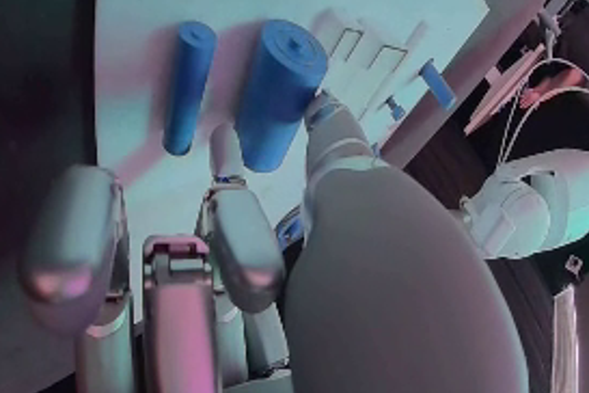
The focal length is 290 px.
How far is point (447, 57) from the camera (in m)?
0.295
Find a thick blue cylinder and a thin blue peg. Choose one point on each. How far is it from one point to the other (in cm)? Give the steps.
Thick blue cylinder: at (279, 93), depth ≈ 12.0 cm
Thin blue peg: at (186, 85), depth ≈ 10.0 cm
Gap in the image plane ≈ 3.4 cm
Depth gap = 12.0 - 10.0 = 2.0 cm
Distance = √(gap in the image plane² + depth gap²) = √(3.4² + 2.0²) = 3.9 cm
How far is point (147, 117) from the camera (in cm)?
11.5
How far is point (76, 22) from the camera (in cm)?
7.1
